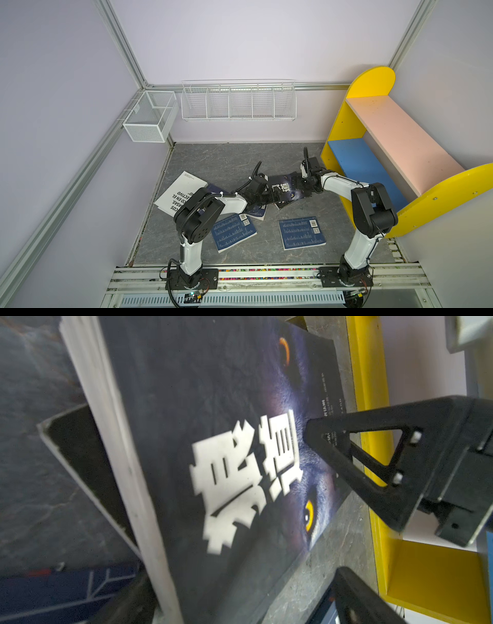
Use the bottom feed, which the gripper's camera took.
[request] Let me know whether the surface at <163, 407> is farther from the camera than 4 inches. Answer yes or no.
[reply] No
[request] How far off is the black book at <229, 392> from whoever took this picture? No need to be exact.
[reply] 4 inches
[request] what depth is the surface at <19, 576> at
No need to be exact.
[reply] 3 inches
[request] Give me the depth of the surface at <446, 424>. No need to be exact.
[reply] 4 inches
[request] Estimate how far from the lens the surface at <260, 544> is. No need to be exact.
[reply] 4 inches
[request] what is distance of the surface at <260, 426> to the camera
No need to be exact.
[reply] 4 inches
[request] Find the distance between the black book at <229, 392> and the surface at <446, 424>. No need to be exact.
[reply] 4 inches
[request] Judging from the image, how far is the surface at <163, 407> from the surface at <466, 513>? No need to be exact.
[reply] 6 inches
